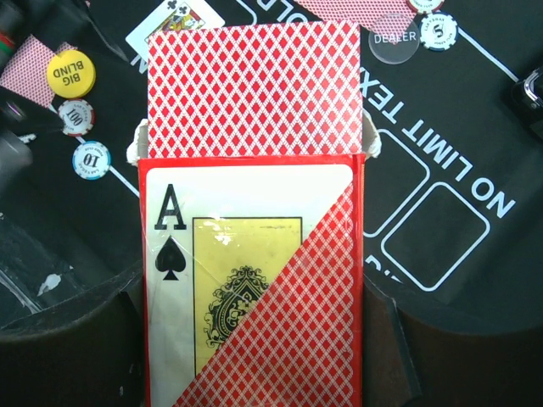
Query: What's the range from the camera to the spot at pixel (338, 255)? I need it in inches.
Result: 4.0
Query: What's the range from the camera to the spot at pixel (183, 333)? I need it in inches.
Result: 4.1
Query: What's the range from the camera to the spot at pixel (191, 355)? I need it in inches.
Result: 4.1
Query: What's the range from the camera to the spot at pixel (396, 20)? I need it in inches.
Result: 14.9
